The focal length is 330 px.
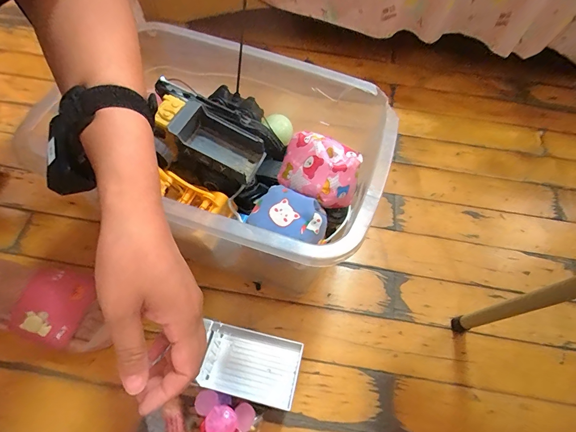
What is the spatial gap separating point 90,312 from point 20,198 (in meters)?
0.30

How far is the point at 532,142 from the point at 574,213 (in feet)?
0.54

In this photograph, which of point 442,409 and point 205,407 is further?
point 442,409

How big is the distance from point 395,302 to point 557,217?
0.37 m

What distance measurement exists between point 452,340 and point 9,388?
613 mm

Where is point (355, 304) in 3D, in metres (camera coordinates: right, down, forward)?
(0.102, 0.134, 0.503)

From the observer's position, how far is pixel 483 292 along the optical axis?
0.53m

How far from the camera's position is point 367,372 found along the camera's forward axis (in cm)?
46.0

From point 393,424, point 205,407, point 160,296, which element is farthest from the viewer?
point 393,424

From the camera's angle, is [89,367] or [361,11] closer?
[89,367]

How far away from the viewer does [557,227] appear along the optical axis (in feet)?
1.96

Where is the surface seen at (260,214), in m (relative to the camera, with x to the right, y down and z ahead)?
(-0.030, -0.002, 0.368)

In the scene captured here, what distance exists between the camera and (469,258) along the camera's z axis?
0.55 meters

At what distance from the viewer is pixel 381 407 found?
443 mm

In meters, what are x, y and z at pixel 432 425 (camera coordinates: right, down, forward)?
(0.191, 0.277, 0.437)

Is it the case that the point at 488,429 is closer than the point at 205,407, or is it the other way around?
the point at 205,407

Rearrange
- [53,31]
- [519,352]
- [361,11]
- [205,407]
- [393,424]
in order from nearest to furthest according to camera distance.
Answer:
[53,31] → [205,407] → [393,424] → [519,352] → [361,11]

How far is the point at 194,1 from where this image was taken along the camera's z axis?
74.7 centimetres

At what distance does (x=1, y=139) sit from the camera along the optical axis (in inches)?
24.35

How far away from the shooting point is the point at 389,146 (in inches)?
14.50

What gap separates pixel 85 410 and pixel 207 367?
17.0cm

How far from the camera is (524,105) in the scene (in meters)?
0.76

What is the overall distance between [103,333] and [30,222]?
252 mm
